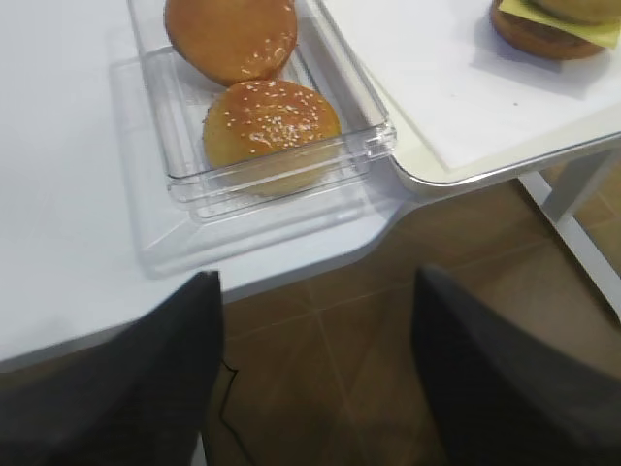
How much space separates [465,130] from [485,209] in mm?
947

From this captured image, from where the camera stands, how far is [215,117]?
316mm

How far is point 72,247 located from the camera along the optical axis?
300 mm

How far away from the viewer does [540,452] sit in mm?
58

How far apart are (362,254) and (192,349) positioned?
0.21 metres

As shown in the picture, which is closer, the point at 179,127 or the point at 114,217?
the point at 114,217

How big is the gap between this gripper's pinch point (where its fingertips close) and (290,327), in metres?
0.98

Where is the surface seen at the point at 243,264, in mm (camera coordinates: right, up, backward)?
(-42, -33, -290)

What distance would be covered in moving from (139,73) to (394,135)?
220 millimetres

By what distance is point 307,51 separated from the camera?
0.38m

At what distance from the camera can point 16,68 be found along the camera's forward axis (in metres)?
0.39

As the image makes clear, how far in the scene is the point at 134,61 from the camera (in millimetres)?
391

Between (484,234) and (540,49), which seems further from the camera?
(484,234)

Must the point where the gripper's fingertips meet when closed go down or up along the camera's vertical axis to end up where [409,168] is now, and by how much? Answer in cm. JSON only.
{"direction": "up", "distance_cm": 5.5}

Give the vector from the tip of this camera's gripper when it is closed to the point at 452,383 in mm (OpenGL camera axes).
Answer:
(26, -6, 28)

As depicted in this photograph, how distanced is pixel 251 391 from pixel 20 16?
2.642 feet

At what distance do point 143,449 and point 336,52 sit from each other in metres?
0.32

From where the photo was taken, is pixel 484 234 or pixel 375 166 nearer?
pixel 375 166

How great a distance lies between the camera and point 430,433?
3.124 ft

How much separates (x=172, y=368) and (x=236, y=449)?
3.191 feet

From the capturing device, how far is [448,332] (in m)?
0.09

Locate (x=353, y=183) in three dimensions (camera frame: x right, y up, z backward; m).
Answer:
(0.028, 0.018, -0.320)

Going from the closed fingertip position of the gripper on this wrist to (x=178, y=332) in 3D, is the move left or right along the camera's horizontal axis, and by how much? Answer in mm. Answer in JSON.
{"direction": "left", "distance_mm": 26}

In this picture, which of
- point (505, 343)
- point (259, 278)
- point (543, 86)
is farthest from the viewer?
point (543, 86)

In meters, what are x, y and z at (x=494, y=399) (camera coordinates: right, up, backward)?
(0.028, -0.029, -0.073)

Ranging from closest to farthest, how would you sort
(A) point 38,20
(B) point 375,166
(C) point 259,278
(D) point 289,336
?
(C) point 259,278, (B) point 375,166, (A) point 38,20, (D) point 289,336

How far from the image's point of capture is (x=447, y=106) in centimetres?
35.4
